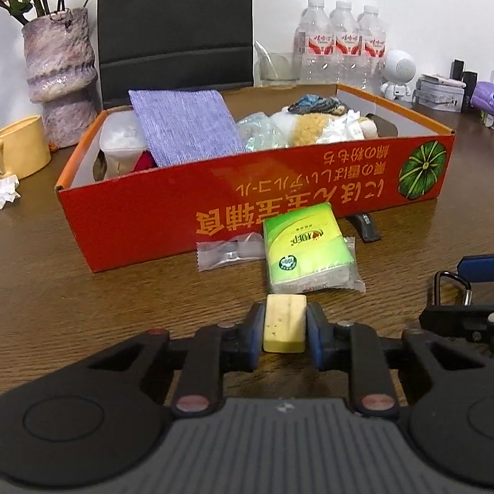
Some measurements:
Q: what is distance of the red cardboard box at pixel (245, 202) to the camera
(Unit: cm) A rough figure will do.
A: Close to 22 cm.
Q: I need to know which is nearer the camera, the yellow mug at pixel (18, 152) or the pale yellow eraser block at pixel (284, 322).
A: the pale yellow eraser block
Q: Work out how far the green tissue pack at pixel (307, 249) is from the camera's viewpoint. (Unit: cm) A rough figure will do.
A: 19 cm or so.
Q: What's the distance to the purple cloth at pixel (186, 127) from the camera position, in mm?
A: 257 mm.
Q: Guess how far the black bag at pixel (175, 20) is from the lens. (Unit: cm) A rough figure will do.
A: 40 cm from the camera.
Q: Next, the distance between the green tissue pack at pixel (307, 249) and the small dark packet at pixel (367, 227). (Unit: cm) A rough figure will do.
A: ~8 cm
